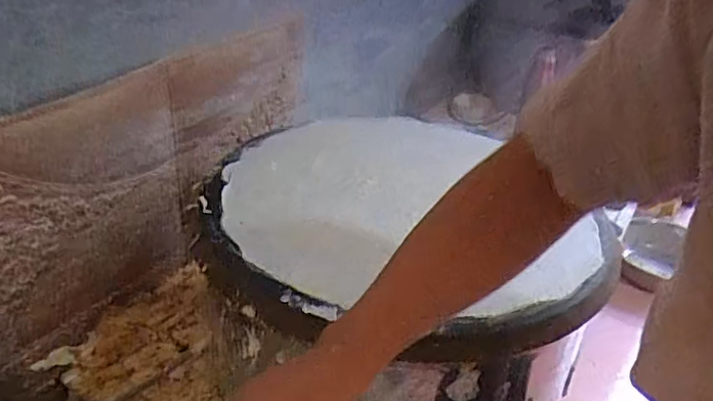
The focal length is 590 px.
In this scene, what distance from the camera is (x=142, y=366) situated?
0.876 m

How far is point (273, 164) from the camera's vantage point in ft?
2.748

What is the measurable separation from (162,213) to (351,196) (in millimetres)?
356

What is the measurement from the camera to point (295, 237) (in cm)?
68.6

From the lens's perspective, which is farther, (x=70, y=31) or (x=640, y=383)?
(x=70, y=31)

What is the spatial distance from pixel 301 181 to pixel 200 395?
33.7cm

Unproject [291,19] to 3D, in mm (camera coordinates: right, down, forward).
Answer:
(-118, -329, 1077)

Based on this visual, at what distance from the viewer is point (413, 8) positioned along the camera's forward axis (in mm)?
1405

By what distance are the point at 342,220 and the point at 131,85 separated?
1.110 feet

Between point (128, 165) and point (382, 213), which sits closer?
point (382, 213)

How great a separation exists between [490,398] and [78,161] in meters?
0.590

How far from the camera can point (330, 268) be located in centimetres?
65.4

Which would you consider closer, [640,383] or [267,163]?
[640,383]

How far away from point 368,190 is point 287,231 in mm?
147

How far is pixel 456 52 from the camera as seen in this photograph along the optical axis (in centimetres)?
160.3

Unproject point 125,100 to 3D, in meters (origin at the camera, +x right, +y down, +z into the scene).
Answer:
(-0.308, -0.133, 0.789)

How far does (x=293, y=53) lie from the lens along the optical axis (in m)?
1.098

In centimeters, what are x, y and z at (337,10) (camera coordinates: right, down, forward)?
(-3.8, -37.9, 117.9)

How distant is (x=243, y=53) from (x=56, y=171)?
0.361 metres

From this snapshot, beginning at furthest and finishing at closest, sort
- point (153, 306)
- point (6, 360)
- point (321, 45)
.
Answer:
point (321, 45)
point (153, 306)
point (6, 360)

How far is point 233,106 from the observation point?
1.004 metres

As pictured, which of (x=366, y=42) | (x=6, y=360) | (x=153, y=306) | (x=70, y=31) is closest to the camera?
(x=70, y=31)

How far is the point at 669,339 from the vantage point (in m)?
0.379
